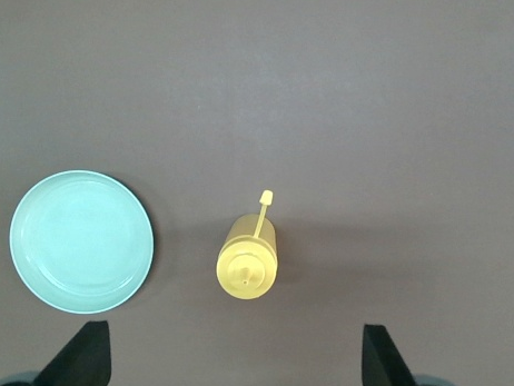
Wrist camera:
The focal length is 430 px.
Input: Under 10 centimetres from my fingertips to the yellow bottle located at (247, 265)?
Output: No
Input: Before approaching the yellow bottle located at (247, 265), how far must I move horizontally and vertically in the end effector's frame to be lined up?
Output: 0.8 centimetres to the left; 5.7 centimetres down
